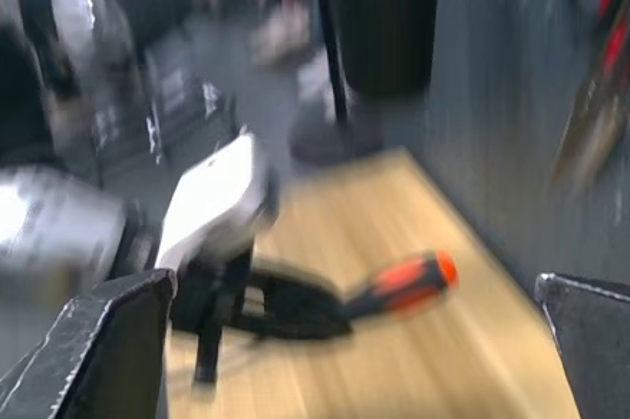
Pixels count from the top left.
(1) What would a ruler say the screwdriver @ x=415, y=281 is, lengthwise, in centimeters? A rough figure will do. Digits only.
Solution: 6
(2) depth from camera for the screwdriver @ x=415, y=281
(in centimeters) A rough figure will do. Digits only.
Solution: 30
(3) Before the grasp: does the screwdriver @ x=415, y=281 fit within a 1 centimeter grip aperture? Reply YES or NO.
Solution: NO.
